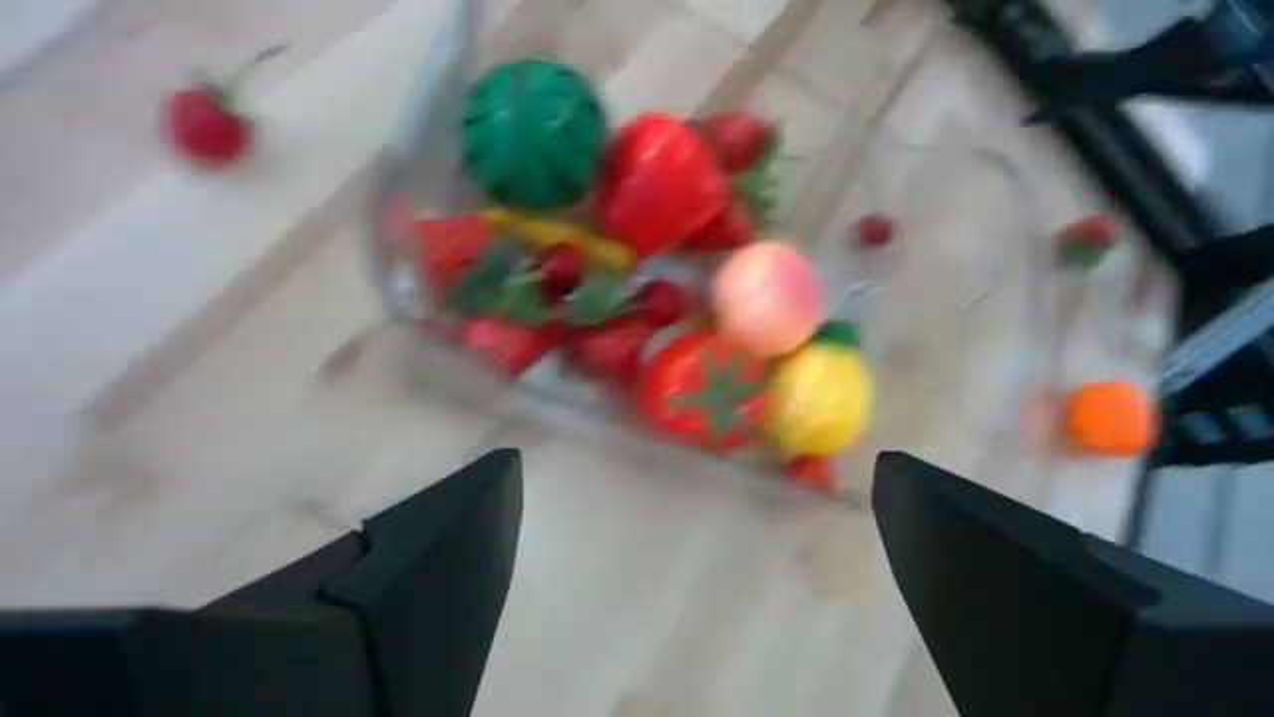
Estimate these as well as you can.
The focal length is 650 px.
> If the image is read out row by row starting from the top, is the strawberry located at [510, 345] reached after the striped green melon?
yes
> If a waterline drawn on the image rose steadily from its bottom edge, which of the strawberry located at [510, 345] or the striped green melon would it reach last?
the striped green melon
